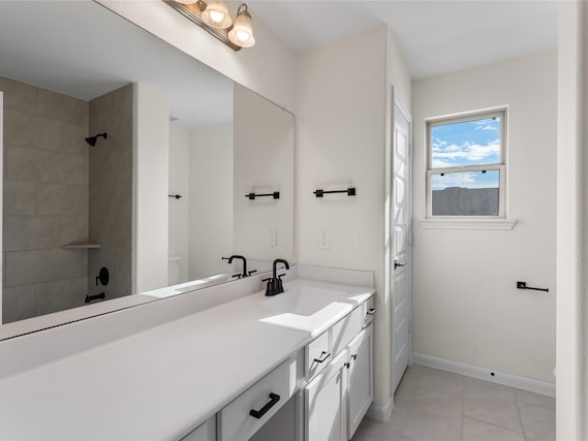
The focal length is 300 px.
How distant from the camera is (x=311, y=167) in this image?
216 centimetres

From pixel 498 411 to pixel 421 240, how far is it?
132 cm

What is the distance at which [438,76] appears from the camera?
2617mm

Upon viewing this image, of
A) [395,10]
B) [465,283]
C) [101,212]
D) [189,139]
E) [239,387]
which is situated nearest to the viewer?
[239,387]

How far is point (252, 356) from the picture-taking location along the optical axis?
95 centimetres

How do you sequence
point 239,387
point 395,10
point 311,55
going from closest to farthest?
point 239,387, point 395,10, point 311,55

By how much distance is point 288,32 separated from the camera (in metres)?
1.96

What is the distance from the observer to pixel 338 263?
2067 millimetres

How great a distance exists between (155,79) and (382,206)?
1.43 meters

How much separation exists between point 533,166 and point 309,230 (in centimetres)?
178

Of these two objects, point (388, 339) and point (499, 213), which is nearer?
point (388, 339)

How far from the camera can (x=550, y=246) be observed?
2264mm

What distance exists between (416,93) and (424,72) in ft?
0.61

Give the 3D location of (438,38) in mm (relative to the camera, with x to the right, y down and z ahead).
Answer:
(994, -1253, 2069)

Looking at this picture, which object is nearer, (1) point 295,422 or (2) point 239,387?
(2) point 239,387

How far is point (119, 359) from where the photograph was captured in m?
0.90

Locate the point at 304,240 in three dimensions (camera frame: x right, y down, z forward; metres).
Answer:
(0.07, 0.15, 2.19)

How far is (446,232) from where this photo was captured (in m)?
2.59

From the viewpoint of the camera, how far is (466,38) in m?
2.08

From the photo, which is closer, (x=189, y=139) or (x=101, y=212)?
(x=101, y=212)

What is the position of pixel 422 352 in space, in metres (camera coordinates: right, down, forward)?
(1.15, 1.19, 2.70)

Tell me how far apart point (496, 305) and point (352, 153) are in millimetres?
1730

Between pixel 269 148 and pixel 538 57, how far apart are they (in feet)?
7.05
